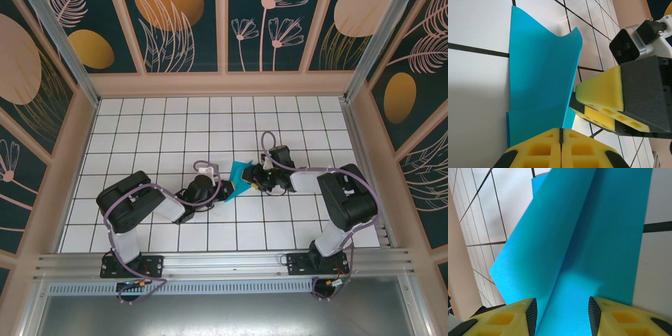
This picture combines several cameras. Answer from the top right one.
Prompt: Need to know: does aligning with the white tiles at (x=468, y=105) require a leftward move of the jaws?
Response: Yep

